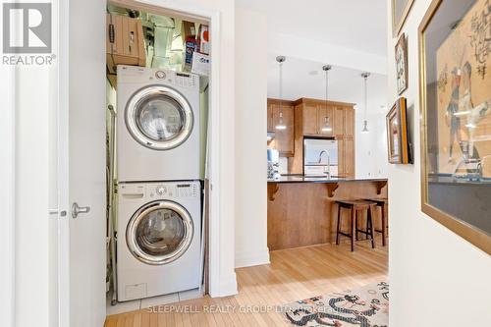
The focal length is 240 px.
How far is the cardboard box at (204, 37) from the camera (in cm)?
225.8
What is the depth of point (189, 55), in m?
2.387
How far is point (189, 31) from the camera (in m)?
2.484
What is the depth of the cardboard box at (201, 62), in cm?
221.9
